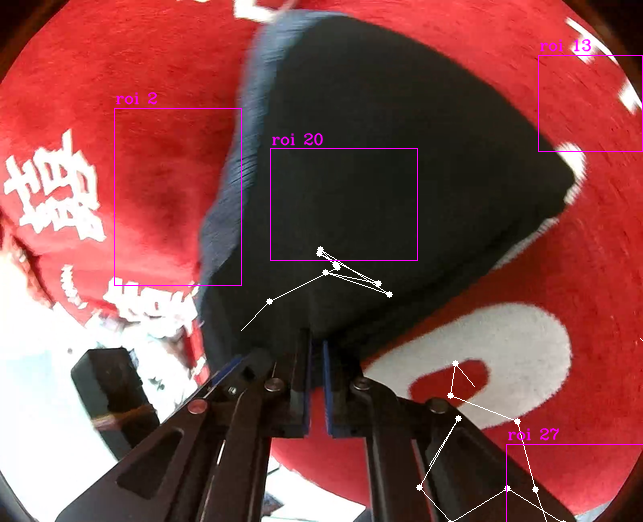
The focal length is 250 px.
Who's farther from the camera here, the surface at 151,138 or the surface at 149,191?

surface at 149,191

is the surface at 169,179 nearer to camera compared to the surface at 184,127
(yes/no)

No.

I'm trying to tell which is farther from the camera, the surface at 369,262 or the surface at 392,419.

surface at 369,262

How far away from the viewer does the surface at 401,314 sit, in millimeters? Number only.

129

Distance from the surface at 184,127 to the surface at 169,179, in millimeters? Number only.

81

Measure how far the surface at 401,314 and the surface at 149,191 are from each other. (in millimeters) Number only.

348

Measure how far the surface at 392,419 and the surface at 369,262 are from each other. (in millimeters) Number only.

84

